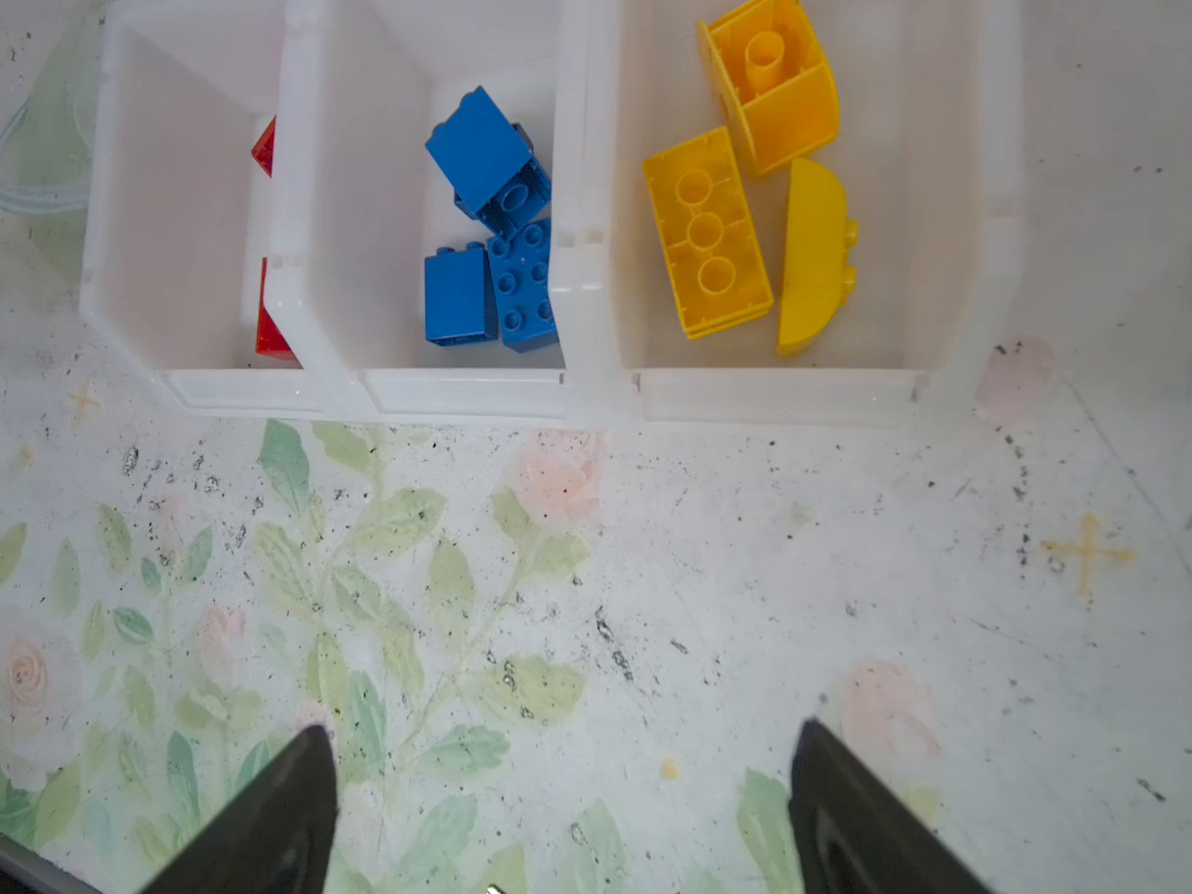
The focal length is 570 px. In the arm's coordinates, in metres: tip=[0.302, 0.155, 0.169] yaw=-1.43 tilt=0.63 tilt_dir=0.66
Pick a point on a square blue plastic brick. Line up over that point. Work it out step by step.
Square blue plastic brick: pixel (478, 145)
Spot straight below the gripper: (691, 577)
Error right in the picture ≈ -0.073 m
Error up in the picture ≈ 0.159 m
Picture right, in the arm's axes = (cos(yaw), sin(yaw)) = (cos(-1.43), sin(-1.43)) = (0.140, -0.990)
Picture up, in the arm's axes = (-sin(yaw), cos(yaw)) = (0.990, 0.140)
Move = error right × picture right + error up × picture up = -0.073 × (0.140, -0.990) + 0.159 × (0.990, 0.140) = (0.147, 0.095) m
New position = tip + move = (0.302, 0.155) + (0.147, 0.095) = (0.449, 0.250) m
Length of the move = √(0.147² + 0.095²) = 0.175 m
Lined up before moving (within 0.02 m)? 0.175 ≥ 0.02, so no
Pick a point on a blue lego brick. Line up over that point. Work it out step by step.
Blue lego brick: pixel (461, 316)
Spot straight below the gripper: (691, 577)
Error right in the picture ≈ -0.102 m
Error up in the picture ≈ 0.107 m
Picture right, in the arm's axes = (cos(yaw), sin(yaw)) = (cos(-1.43), sin(-1.43)) = (0.140, -0.990)
Picture up, in the arm's axes = (-sin(yaw), cos(yaw)) = (0.990, 0.140)
Move = error right × picture right + error up × picture up = -0.102 × (0.140, -0.990) + 0.107 × (0.990, 0.140) = (0.092, 0.116) m
New position = tip + move = (0.302, 0.155) + (0.092, 0.116) = (0.394, 0.271) m
Length of the move = √(0.092² + 0.116²) = 0.148 m
Lined up before moving (within 0.02 m)? 0.148 ≥ 0.02, so no
